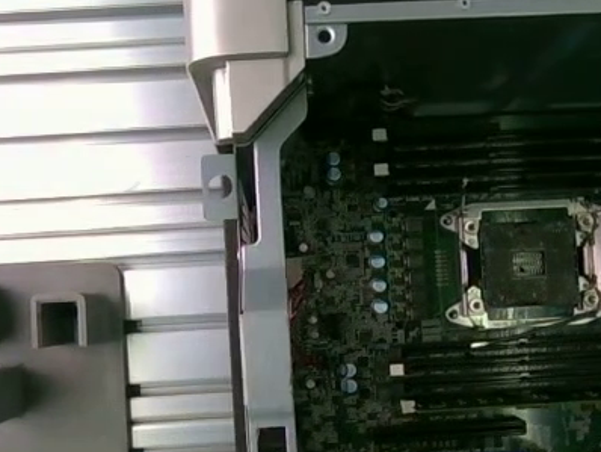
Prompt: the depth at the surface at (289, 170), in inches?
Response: Approximately 14.3 in.

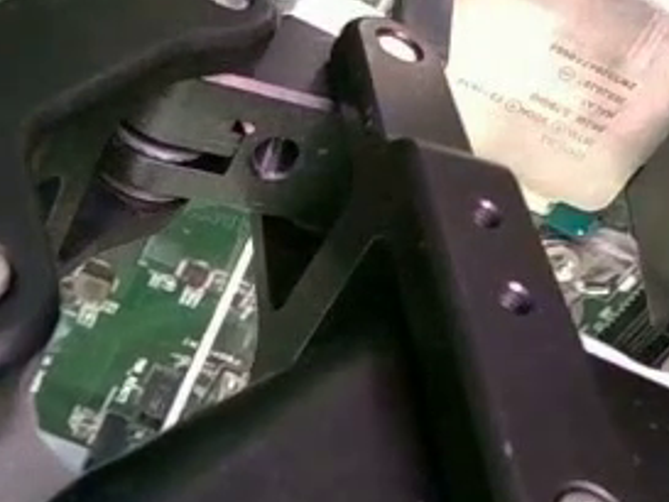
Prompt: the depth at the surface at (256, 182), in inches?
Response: Approximately 4.3 in.

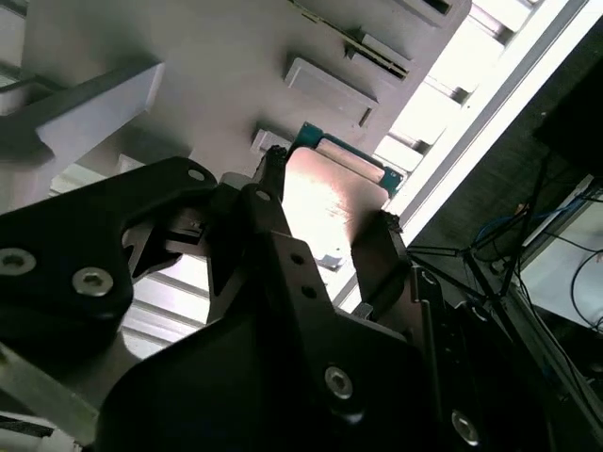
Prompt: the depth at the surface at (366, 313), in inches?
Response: Approximately 4.9 in.

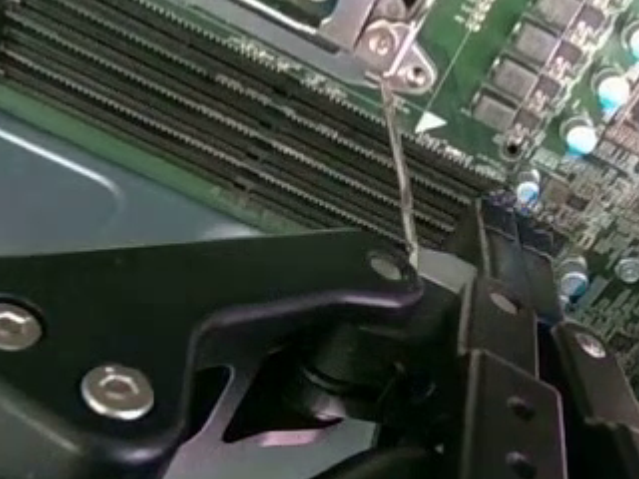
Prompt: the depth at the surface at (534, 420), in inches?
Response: Approximately 3.5 in.

